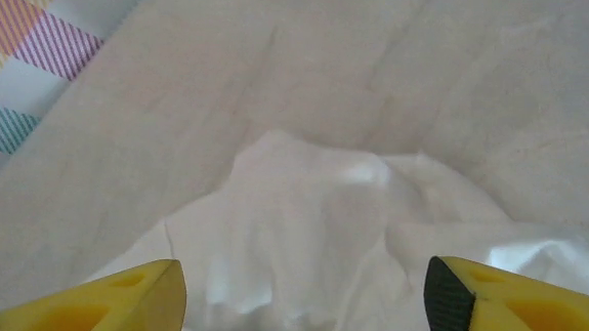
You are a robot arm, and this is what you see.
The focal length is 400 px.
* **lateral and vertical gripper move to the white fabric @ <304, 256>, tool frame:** right 0.2 centimetres, down 12.6 centimetres
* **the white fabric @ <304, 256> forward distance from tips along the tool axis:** 13.7 centimetres
